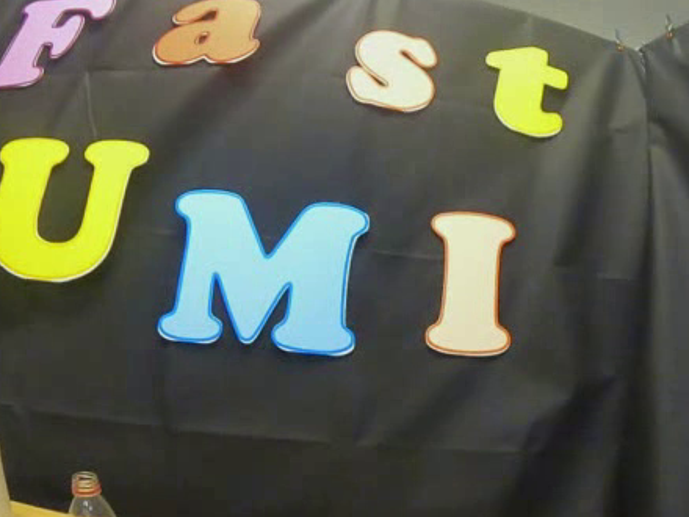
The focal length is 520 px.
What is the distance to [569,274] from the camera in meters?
0.929

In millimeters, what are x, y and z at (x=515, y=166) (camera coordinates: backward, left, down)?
(-989, -345, -225)

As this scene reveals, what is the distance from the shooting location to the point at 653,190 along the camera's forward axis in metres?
0.935

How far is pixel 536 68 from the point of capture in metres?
1.072

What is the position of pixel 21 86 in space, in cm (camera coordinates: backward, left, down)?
(-84.6, 69.1, -45.0)

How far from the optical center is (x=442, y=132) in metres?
0.985

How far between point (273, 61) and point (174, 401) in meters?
0.764

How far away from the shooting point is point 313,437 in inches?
31.35

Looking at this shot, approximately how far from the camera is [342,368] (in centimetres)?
83.3

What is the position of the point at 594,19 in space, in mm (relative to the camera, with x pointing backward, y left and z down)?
(-1232, -704, -869)

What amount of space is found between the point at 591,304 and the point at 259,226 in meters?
0.658

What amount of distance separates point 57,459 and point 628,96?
1558 millimetres

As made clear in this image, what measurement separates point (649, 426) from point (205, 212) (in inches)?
34.64

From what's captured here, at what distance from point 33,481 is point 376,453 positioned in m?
0.666

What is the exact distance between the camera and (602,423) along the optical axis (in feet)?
2.576

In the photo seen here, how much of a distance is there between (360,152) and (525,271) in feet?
1.332

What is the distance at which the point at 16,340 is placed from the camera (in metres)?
0.779

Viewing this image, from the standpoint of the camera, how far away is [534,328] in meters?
0.887

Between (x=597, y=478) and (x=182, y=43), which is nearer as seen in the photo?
(x=597, y=478)

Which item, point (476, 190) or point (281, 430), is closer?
point (281, 430)
